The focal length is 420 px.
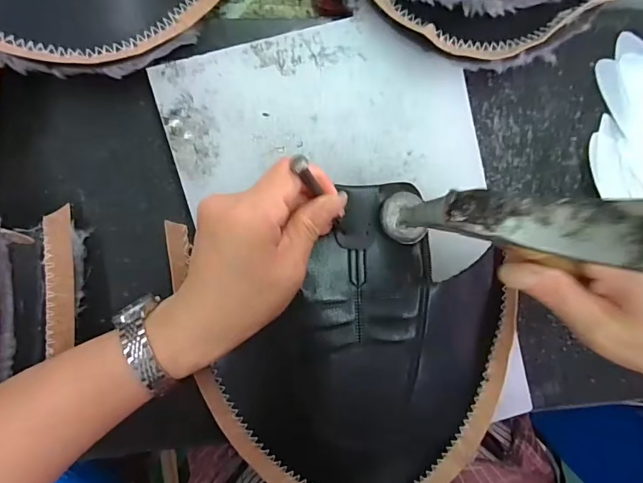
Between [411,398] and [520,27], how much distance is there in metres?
0.252

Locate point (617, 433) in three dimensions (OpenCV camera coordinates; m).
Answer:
(0.751, 0.490, 1.070)

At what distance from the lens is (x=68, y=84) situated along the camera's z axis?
280mm

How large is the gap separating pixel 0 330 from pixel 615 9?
486mm

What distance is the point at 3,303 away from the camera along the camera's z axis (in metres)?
0.262

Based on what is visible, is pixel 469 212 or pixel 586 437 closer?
pixel 469 212

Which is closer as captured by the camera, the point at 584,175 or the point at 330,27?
the point at 330,27

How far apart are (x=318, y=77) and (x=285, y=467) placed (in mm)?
263

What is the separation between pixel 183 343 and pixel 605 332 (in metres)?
0.210

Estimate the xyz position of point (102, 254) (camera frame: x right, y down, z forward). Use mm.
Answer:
(-156, 9, 296)

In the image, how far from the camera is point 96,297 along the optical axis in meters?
0.293

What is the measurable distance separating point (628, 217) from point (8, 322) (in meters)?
0.342

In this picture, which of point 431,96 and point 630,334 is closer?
point 630,334

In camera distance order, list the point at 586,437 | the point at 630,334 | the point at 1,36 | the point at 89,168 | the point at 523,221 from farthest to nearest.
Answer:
the point at 586,437 → the point at 89,168 → the point at 1,36 → the point at 630,334 → the point at 523,221

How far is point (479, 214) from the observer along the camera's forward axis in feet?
0.603

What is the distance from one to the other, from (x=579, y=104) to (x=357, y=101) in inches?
6.95

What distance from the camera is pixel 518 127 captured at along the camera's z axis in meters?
0.323

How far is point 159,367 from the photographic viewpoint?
217 millimetres

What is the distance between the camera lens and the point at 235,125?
0.275 metres

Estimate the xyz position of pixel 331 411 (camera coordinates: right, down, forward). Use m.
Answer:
(0.007, 0.120, 0.291)

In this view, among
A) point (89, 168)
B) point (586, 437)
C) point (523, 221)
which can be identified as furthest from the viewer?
point (586, 437)

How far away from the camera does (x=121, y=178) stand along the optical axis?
29.6 centimetres

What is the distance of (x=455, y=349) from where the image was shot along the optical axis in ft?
0.965
